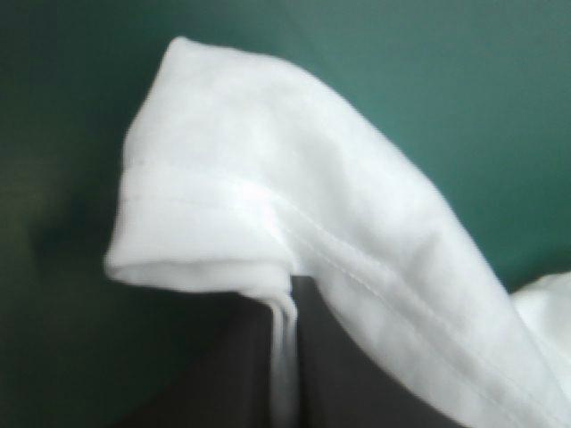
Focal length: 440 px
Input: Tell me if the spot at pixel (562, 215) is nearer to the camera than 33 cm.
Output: Yes
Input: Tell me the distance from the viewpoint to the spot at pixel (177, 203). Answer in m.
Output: About 0.119 m from the camera.
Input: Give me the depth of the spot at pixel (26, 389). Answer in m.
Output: It's roughly 0.144 m from the lens.
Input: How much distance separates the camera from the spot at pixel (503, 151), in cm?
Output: Maybe 14.2 cm.
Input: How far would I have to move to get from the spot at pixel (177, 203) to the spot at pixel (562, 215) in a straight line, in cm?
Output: Close to 12.8 cm.
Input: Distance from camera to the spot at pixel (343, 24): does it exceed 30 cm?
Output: No
